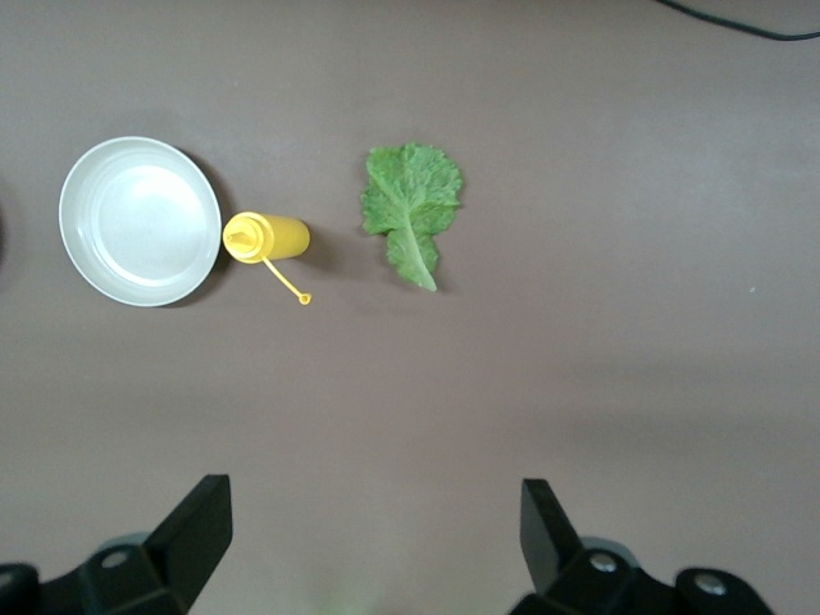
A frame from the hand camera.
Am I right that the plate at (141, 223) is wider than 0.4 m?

no

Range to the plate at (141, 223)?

0.604 m

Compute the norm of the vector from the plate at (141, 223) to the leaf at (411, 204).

0.334 m

